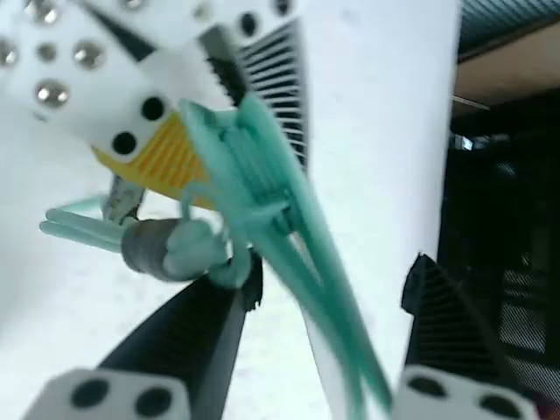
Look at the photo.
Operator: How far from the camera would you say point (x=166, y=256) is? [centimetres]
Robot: Roughly 10.4 cm.
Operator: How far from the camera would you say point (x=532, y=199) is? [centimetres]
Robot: Roughly 56.9 cm.
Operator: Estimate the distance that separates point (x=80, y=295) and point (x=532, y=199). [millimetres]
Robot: Roughly 580 mm.
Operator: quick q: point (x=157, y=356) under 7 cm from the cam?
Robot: No.
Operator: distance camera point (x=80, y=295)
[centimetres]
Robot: Roughly 27.2 cm.
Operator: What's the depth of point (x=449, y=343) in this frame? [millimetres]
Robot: Roughly 89 mm.
